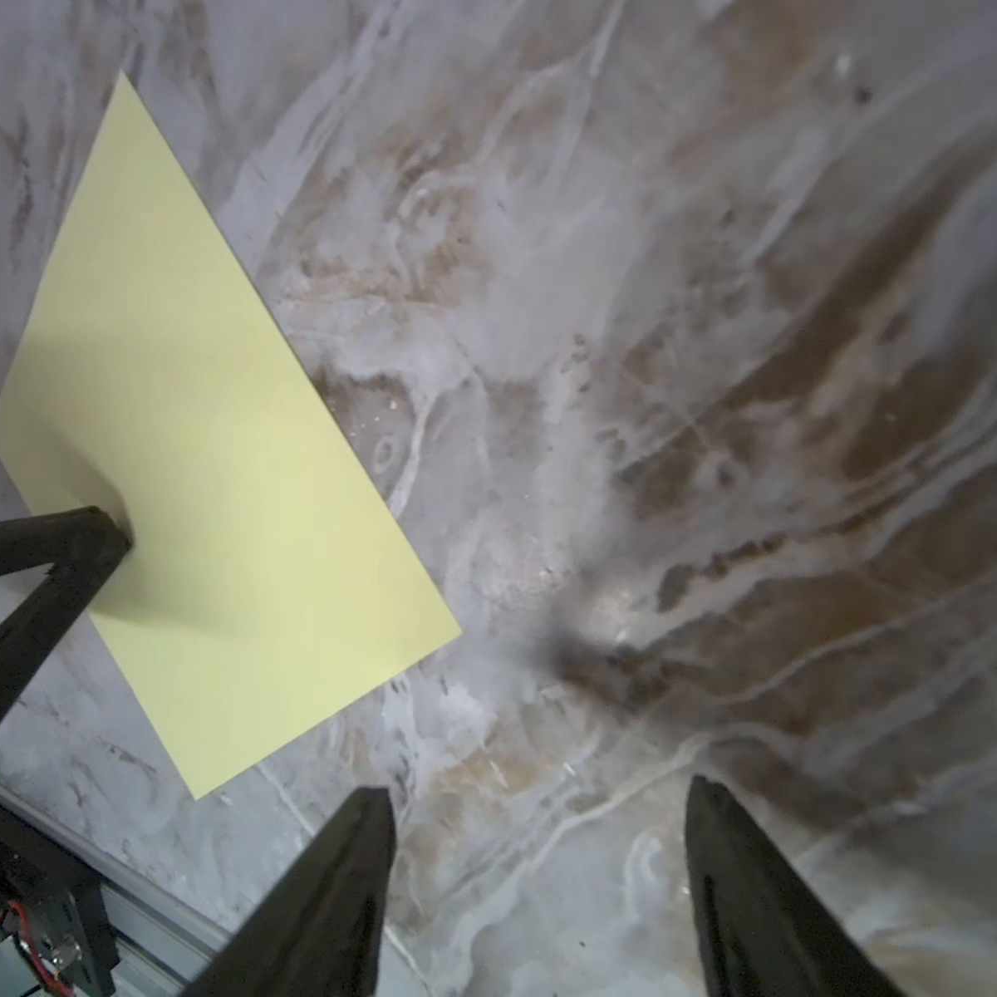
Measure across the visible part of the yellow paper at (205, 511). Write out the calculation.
Real size ≈ 14.5 cm
Opposite edges: (51, 257), (329, 716)
Size in pixels = √((329 − 51)² + (716 − 257)²) = 537 px
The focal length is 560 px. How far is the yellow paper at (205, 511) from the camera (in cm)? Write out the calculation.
Distance = focal length × real size ÷ size in pixels = 560 × 14.5 ÷ 537 = 15.1 cm
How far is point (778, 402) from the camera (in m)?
0.085
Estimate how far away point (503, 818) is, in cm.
13.2
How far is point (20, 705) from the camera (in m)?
0.247
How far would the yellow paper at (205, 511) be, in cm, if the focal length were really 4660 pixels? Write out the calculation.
Distance = focal length × real size ÷ size in pixels = 4660 × 14.5 ÷ 537 = 125.8 cm
